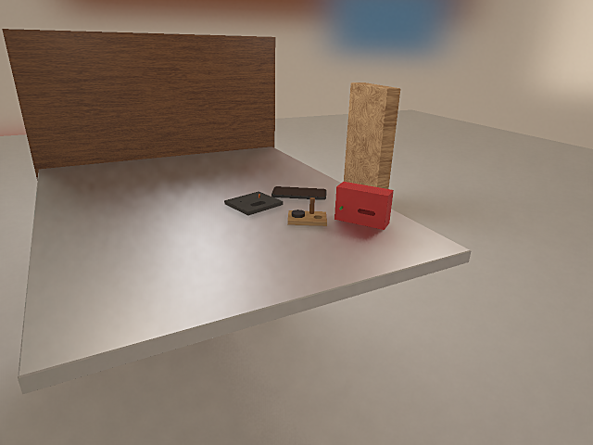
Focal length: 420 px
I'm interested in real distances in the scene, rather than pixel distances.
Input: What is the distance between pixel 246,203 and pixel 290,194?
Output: 14 centimeters
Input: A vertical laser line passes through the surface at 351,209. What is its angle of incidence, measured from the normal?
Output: 90°
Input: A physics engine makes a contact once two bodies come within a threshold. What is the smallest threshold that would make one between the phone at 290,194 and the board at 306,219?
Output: 11 centimeters
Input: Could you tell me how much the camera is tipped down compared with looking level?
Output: 24°
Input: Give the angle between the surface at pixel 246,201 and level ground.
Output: 1°
